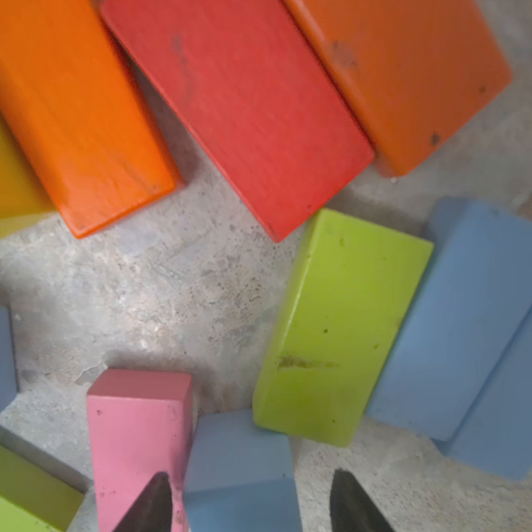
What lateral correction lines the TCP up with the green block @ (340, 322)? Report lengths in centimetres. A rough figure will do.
right by 2
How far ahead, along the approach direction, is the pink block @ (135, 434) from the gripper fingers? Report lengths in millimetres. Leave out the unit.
7
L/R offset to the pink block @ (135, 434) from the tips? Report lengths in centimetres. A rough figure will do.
left by 4
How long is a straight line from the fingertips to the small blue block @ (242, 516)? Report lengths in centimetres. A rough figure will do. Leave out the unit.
1
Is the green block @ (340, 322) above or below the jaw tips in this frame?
above
